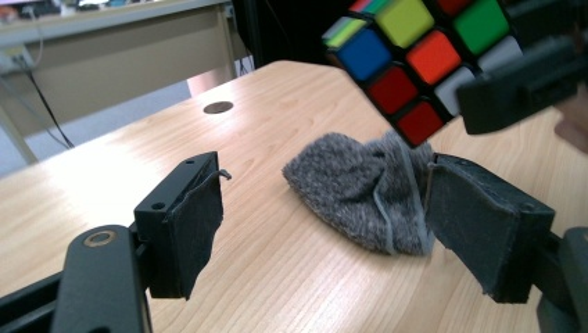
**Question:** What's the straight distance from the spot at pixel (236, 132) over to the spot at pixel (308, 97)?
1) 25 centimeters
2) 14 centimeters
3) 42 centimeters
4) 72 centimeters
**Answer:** 2) 14 centimeters

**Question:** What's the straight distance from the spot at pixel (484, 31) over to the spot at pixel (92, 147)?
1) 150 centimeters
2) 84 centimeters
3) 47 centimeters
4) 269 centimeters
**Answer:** 3) 47 centimeters

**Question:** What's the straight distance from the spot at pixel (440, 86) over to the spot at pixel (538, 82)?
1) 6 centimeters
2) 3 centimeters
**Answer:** 2) 3 centimeters

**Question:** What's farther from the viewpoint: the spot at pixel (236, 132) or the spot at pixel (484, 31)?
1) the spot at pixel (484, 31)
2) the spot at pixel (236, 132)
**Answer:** 2) the spot at pixel (236, 132)

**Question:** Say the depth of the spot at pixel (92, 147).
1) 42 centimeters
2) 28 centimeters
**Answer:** 1) 42 centimeters

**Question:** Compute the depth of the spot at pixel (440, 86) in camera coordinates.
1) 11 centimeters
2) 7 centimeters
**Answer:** 1) 11 centimeters

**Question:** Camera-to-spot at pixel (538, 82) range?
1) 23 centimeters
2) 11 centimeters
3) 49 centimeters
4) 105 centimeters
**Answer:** 2) 11 centimeters

